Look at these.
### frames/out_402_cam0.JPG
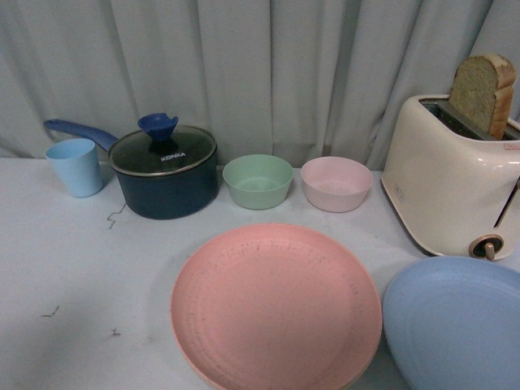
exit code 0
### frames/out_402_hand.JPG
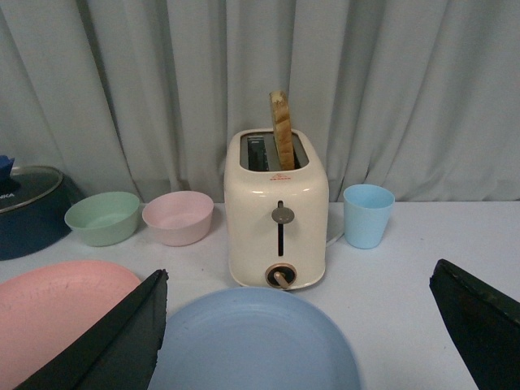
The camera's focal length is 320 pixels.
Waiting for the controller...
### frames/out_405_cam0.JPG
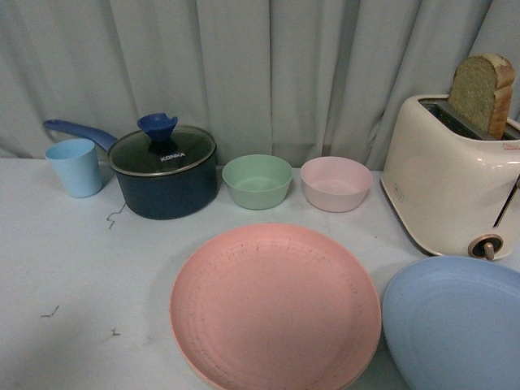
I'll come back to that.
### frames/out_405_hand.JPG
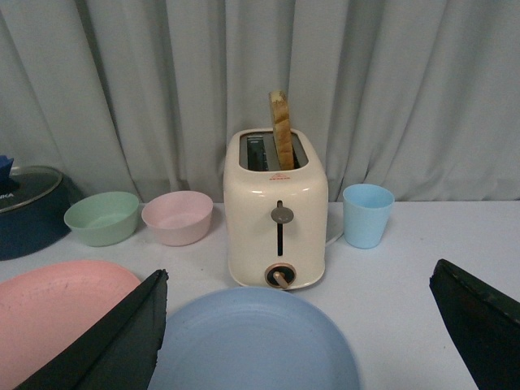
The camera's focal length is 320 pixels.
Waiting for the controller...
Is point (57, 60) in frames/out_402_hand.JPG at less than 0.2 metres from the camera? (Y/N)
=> N
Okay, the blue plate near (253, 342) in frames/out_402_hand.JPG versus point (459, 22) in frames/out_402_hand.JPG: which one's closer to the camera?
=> the blue plate near (253, 342) in frames/out_402_hand.JPG
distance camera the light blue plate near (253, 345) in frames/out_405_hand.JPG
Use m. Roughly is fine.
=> around 0.36 metres
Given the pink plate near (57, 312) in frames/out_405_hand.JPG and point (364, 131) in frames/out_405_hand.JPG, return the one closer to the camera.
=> the pink plate near (57, 312) in frames/out_405_hand.JPG
